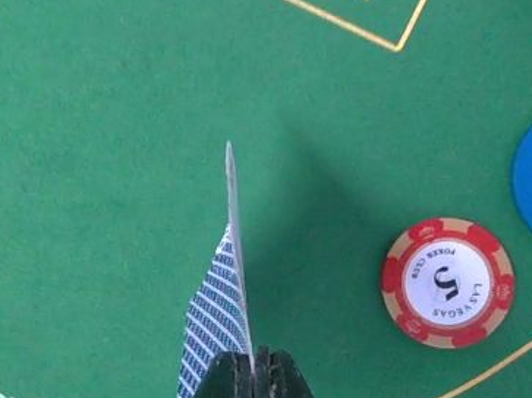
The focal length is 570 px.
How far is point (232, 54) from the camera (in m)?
0.184
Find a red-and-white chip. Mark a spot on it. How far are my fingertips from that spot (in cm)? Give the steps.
Where the fingertips would meet: at (252, 385), depth ≈ 9.5 cm
Red-and-white chip: at (446, 283), depth ≈ 17.4 cm
Forward = object depth - fingertip depth = 17.4 - 9.5 = 7.9 cm
Right of the fingertips ≈ 6.0 cm
Down from the fingertips ≈ -0.3 cm
Total distance = √(forward² + right² + down²) = √(7.9² + 6.0² + (-0.3)²) = 9.9 cm
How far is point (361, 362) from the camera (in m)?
0.178
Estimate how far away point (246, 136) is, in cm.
18.3
